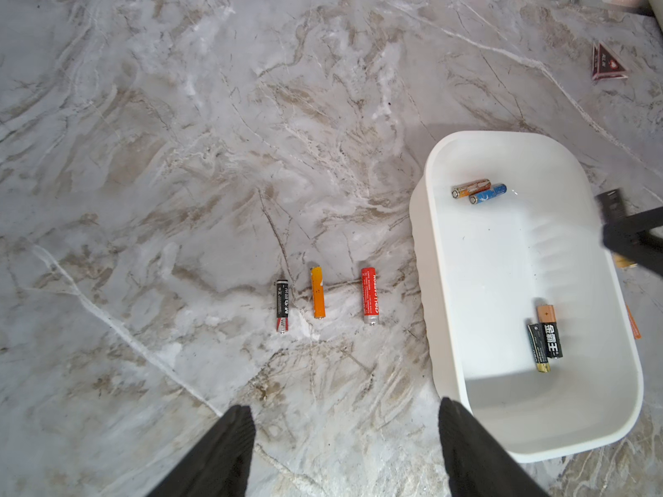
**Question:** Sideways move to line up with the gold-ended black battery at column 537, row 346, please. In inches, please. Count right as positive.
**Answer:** +7.4

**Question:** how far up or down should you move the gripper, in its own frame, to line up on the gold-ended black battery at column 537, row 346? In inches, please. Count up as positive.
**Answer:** -4.2

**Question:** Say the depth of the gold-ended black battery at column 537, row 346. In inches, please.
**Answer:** 10.8

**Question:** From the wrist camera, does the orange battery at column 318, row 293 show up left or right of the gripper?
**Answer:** left

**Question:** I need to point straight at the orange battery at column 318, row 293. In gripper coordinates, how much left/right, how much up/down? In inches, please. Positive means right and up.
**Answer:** (-1.0, -1.9)

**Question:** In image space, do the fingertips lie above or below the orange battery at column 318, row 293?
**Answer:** below

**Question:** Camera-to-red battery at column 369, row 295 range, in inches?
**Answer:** 9.9

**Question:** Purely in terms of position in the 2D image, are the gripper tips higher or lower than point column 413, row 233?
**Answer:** lower

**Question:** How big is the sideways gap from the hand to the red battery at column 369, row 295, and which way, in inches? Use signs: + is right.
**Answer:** +0.8

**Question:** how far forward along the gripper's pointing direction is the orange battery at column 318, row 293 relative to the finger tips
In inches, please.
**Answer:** 5.7

